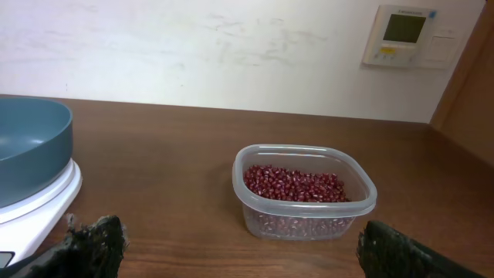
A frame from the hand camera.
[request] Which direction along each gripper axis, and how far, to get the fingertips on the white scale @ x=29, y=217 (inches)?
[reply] Left: 9.0 inches, then down: 4.5 inches, then forward: 5.2 inches.
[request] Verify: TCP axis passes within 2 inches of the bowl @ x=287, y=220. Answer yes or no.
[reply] No.
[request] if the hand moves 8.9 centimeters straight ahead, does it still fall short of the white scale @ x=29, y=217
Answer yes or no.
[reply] Yes.
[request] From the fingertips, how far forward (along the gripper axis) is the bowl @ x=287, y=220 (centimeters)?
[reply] Roughly 13.4 centimeters.
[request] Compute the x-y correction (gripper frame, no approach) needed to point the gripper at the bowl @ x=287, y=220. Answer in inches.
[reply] Right: 1.7 inches, then down: 4.6 inches.
